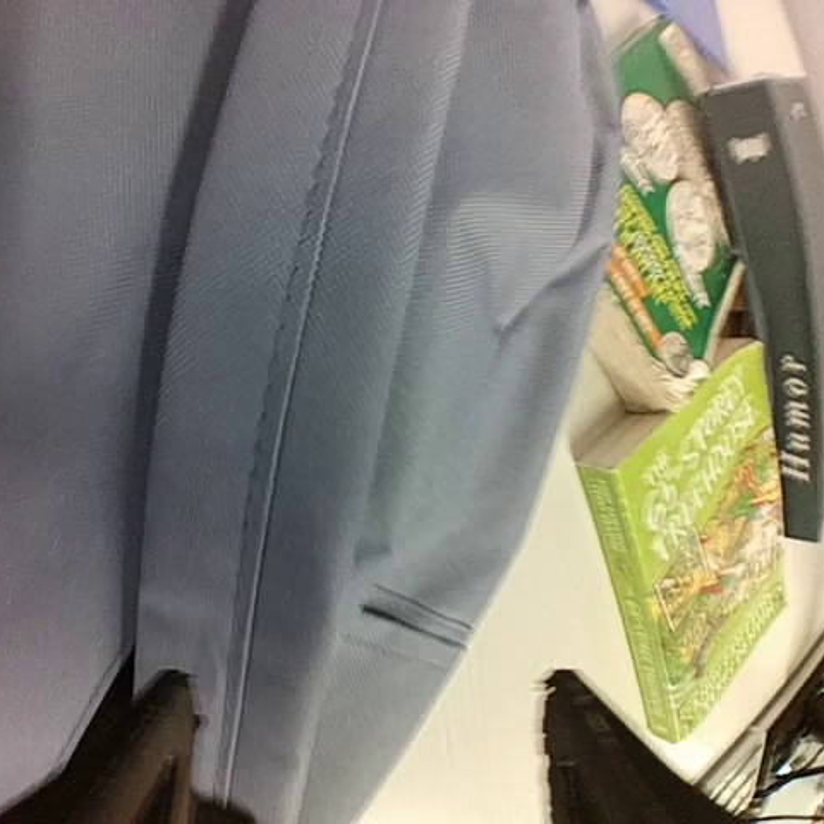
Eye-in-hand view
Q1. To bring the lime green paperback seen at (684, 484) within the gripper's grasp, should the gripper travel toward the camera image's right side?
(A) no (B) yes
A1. B

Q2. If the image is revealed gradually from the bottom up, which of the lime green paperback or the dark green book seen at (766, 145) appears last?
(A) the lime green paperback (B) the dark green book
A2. B

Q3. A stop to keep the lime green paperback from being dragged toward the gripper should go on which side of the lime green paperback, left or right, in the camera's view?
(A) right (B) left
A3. B

